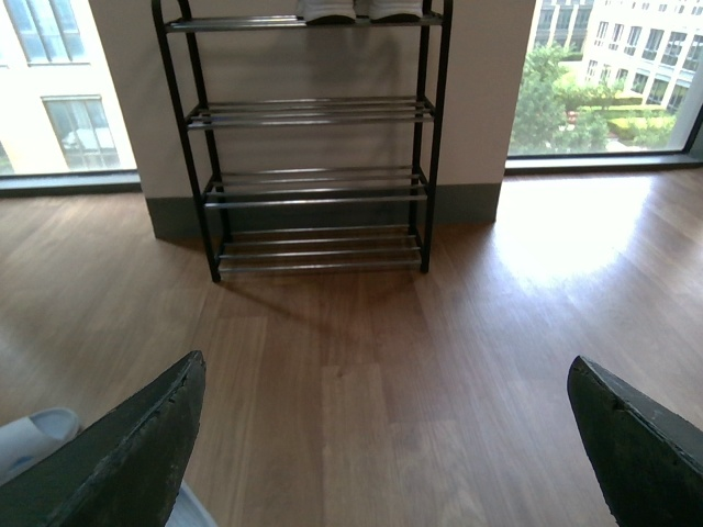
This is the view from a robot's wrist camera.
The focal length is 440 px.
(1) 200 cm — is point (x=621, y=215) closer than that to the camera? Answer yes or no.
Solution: Yes
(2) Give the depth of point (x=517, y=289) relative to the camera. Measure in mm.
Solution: 962 mm
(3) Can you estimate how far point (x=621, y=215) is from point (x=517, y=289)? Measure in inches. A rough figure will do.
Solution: 22 in
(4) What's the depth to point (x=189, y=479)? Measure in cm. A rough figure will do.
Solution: 60 cm
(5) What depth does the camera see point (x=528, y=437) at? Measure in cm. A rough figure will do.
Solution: 65 cm
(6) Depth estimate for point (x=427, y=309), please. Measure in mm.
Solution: 909 mm
